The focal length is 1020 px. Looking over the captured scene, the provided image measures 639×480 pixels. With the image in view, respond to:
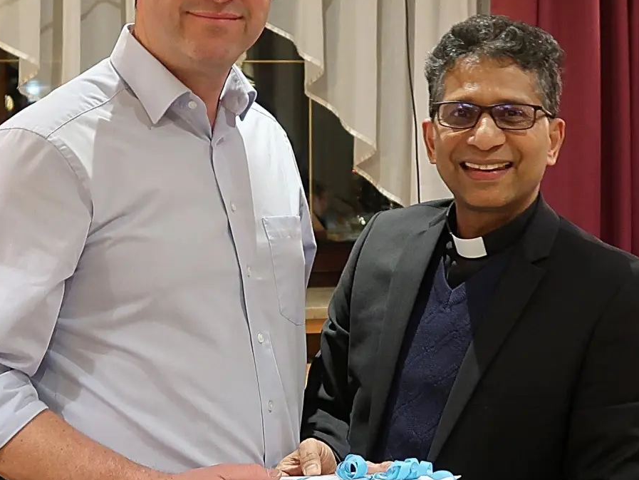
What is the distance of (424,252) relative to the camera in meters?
1.72

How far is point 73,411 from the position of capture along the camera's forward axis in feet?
4.12

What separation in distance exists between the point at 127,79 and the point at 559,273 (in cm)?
72

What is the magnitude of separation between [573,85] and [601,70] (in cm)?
11

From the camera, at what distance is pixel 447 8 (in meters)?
3.01

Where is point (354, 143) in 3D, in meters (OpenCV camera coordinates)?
(0.11, -0.30, 3.12)

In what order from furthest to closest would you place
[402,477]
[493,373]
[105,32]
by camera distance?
[105,32] → [493,373] → [402,477]

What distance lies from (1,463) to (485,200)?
82cm

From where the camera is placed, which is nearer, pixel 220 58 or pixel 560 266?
pixel 220 58

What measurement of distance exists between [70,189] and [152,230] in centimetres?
11

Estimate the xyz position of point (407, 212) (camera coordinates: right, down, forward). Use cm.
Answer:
(16, -5, 188)

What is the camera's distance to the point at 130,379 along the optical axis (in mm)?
1270

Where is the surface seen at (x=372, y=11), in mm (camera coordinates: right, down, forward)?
(154, -668, 2973)

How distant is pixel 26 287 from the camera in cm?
117

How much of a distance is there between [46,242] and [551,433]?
0.80 metres

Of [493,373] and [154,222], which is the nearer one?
[154,222]

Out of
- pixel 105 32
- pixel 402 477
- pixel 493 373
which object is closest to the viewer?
pixel 402 477

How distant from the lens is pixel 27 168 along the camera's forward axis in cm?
119

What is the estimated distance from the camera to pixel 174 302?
128 cm

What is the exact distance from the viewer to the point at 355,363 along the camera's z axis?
172cm

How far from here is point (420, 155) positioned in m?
3.02

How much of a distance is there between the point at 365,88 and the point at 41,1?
95 cm

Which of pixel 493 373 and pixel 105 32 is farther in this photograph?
pixel 105 32
